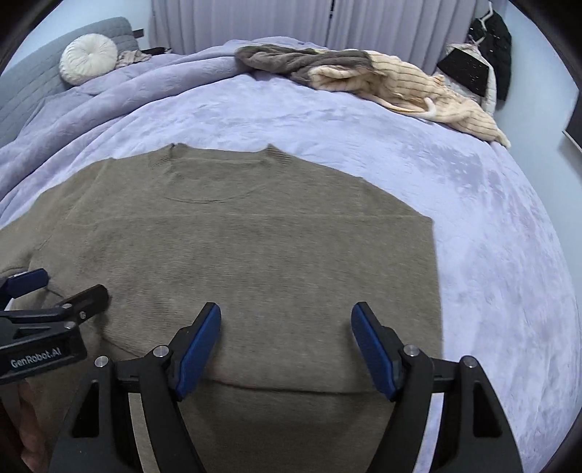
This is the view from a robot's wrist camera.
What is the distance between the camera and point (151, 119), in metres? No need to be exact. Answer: 0.30 metres
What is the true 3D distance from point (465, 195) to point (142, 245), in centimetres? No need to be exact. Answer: 39 centimetres
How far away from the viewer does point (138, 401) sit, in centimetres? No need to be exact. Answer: 10 centimetres
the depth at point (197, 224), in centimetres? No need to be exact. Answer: 18 centimetres
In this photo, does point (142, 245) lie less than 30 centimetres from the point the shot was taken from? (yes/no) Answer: yes
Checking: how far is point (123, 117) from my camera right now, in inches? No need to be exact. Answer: 13 inches
